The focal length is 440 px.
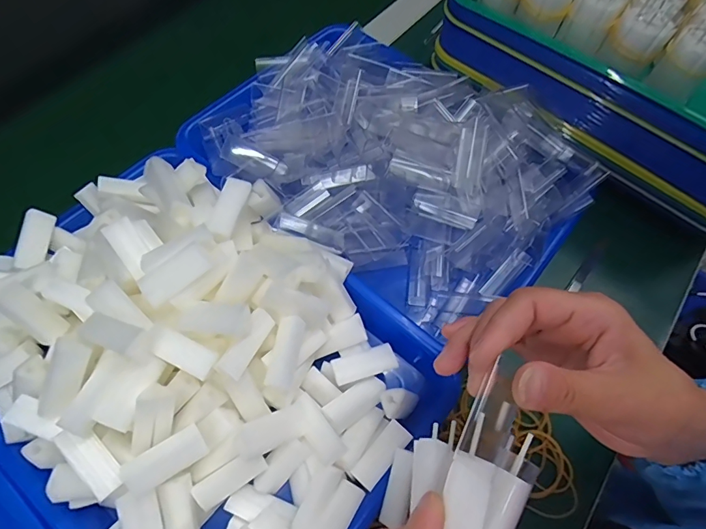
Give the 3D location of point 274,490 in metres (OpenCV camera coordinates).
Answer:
(-0.053, 0.152, 0.296)

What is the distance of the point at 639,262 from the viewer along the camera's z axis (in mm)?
438

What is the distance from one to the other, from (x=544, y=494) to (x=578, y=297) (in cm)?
18.0

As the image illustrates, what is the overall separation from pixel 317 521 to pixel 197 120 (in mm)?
349

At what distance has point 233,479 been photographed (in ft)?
0.948

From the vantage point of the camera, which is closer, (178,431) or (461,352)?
(461,352)

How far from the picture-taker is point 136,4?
2.055 m

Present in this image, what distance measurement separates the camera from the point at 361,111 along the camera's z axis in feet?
1.255

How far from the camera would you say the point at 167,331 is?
0.892 ft

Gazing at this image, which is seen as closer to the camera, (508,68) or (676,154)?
(676,154)

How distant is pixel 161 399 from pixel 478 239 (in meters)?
0.265

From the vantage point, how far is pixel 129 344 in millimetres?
250

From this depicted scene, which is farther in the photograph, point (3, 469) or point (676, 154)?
point (676, 154)

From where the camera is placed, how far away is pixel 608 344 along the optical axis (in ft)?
0.710

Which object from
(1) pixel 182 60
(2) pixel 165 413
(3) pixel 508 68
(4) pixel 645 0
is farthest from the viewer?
(1) pixel 182 60

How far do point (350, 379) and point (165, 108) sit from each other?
210.7cm

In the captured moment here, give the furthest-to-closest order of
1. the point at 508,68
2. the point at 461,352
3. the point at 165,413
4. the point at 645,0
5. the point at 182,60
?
1. the point at 182,60
2. the point at 508,68
3. the point at 645,0
4. the point at 165,413
5. the point at 461,352

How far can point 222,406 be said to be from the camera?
0.281 metres

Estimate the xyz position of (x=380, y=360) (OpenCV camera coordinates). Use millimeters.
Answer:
(20, 69, 317)

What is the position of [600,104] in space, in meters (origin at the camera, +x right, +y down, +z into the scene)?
(0.212, -0.137, 0.377)

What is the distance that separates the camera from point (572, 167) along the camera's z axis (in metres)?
0.424

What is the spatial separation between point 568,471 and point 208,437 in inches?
10.11

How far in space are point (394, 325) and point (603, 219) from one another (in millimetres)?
266
